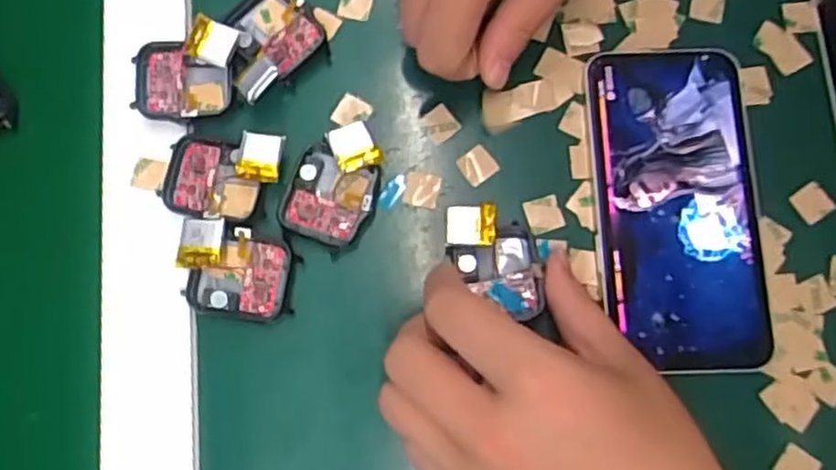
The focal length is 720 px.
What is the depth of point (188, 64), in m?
0.324
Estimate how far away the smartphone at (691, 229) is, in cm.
32.1
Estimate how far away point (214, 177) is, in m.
0.314
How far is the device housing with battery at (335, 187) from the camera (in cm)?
32.0
